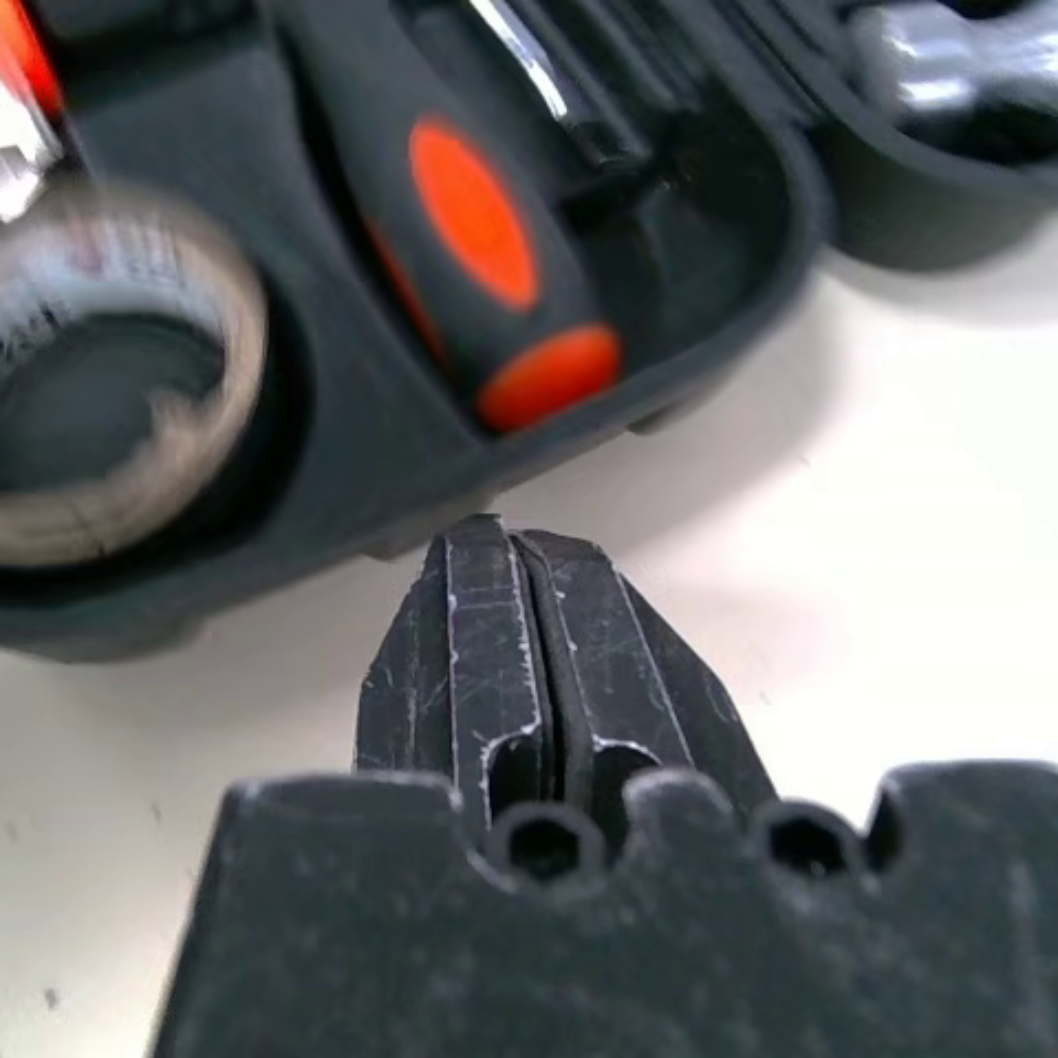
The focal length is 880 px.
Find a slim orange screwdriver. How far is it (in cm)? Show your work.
Position in the image: (481, 258)
Edge pixels: (368, 230), (510, 159)
Apparent span = sqrt((510 - 368)**2 + (230 - 159)**2) = 159 px
Physical span ~ 2.4 cm
Depth = focal length * physical span / apparent span = 880 * 2.4 / 159 = 13.3 cm
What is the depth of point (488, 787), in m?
0.060
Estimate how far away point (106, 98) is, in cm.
14.3
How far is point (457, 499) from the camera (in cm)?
11.0
